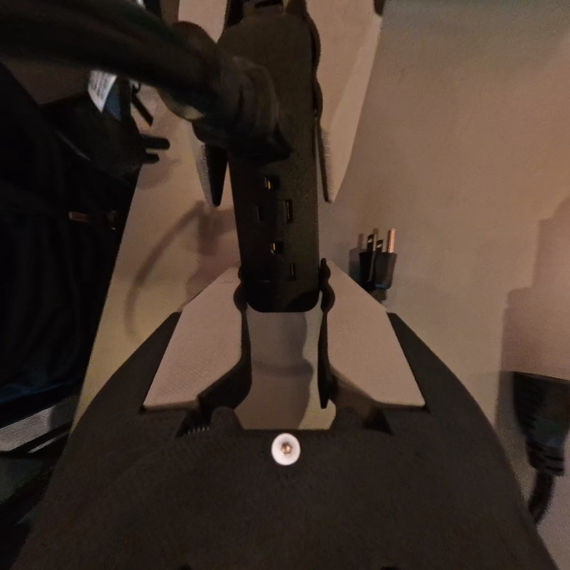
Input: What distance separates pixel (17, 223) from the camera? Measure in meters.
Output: 0.225 meters
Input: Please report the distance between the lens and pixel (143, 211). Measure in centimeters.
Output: 22.6 centimeters
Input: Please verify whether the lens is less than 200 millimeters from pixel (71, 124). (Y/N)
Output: N
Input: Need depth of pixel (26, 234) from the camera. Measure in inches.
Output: 9.1 inches
